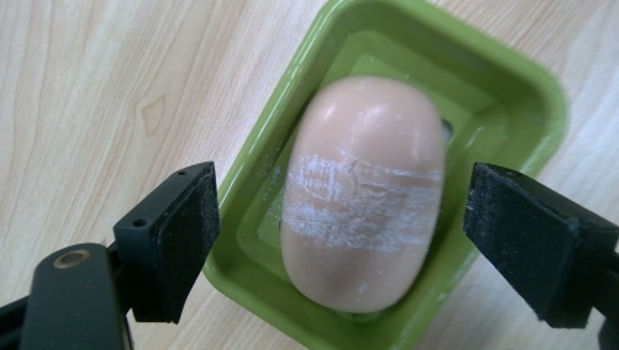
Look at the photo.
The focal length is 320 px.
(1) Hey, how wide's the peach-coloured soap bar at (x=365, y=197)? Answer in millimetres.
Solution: 54
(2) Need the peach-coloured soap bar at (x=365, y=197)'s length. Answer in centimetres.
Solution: 8.5
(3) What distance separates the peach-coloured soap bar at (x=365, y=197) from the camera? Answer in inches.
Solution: 4.2
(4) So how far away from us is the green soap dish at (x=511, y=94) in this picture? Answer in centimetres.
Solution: 11.0
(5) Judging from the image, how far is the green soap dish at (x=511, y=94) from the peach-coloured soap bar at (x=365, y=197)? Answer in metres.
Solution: 0.064
